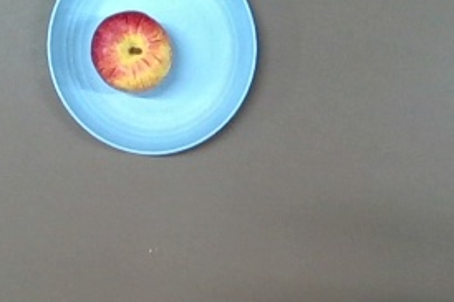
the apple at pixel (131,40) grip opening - 71 millimetres
